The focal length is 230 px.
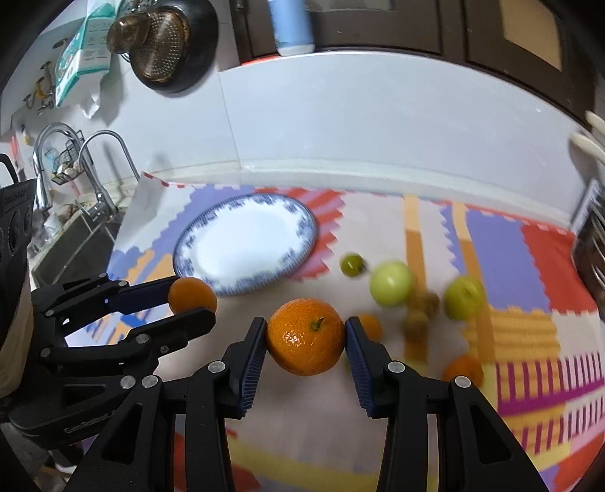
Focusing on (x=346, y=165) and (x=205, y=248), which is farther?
(x=346, y=165)

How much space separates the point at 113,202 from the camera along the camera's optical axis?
0.53 metres

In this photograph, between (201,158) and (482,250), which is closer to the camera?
(482,250)

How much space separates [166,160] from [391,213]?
515 mm

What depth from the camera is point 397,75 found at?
22.9cm

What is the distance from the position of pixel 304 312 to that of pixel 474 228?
0.35 m

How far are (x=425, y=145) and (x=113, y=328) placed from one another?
54.7cm

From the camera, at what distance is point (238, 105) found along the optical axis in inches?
12.90

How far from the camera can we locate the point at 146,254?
351mm

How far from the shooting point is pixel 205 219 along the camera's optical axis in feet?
1.22

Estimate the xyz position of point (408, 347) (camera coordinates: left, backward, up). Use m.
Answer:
(-0.101, -0.204, -0.086)

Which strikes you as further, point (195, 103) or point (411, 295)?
point (195, 103)

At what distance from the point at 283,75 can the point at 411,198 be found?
288mm

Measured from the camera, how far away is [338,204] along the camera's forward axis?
0.37 m

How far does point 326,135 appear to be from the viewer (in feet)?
1.11

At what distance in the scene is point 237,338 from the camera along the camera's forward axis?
0.757ft

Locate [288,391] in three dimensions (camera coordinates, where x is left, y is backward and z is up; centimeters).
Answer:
(1.6, -18.8, -12.0)
